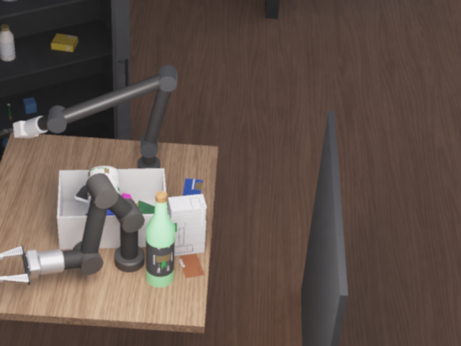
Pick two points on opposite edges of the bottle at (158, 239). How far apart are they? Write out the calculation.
Actual size ≈ 7.3 cm
Edge pixels: (146, 239), (174, 239)
Apparent size = 174 - 146 = 28 px
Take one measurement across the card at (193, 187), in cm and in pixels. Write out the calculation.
Actual size ≈ 5.3 cm
Edge pixels: (184, 186), (201, 188)
Apparent size = sqrt((201 - 184)^2 + (188 - 186)^2) = 17 px
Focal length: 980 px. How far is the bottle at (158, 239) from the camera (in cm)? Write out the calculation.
Depth = focal length * actual size / apparent size = 980 * 7.3 / 28 = 255.5 cm
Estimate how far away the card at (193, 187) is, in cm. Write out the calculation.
Depth = focal length * actual size / apparent size = 980 * 5.3 / 17 = 305.5 cm
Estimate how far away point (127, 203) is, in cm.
256.8
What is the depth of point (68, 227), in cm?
269.6
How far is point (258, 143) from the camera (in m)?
4.218
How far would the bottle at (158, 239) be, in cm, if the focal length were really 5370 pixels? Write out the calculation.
Depth = focal length * actual size / apparent size = 5370 * 7.3 / 28 = 1400.0 cm
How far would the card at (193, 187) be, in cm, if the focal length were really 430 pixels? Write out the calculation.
Depth = focal length * actual size / apparent size = 430 * 5.3 / 17 = 134.1 cm
